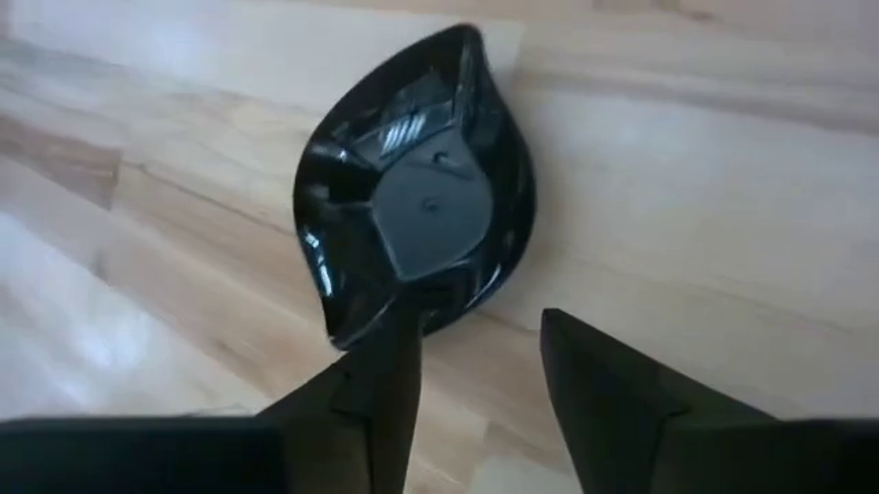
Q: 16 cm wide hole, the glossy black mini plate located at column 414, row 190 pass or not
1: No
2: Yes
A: 2
